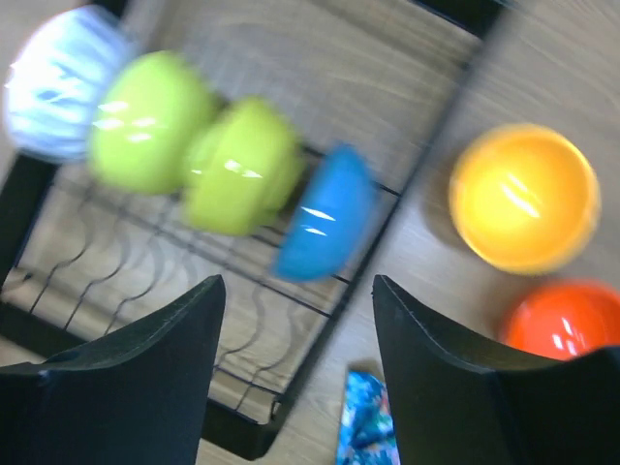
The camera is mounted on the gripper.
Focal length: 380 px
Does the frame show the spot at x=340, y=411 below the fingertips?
yes
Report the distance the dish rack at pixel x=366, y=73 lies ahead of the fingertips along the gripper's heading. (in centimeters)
25.1
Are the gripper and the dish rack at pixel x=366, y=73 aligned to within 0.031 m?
no
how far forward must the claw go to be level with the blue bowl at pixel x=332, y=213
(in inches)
3.3
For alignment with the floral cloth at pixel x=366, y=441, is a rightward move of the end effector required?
yes
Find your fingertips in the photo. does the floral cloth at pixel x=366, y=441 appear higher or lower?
lower
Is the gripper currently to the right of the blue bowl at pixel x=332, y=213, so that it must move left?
no
